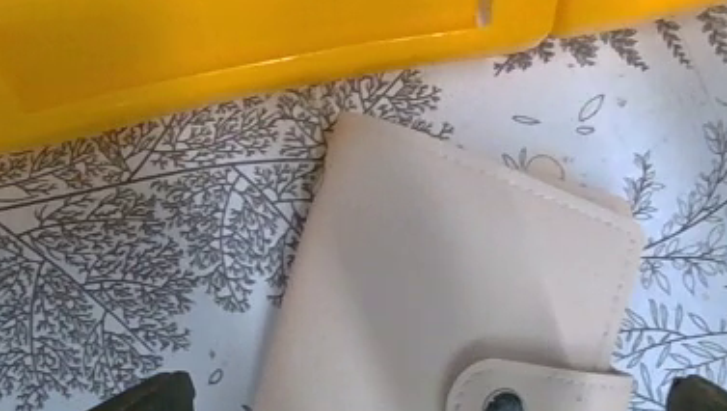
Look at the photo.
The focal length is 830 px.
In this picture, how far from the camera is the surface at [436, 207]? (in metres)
around 0.180 m
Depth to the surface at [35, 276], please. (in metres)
around 0.181 m
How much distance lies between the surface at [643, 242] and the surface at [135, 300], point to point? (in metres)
around 0.118 m
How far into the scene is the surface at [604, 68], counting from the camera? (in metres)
around 0.209 m
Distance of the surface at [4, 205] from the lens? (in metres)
around 0.182 m
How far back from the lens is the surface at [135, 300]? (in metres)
around 0.183 m
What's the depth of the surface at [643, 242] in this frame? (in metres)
around 0.197 m
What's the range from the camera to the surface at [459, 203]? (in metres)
around 0.182 m
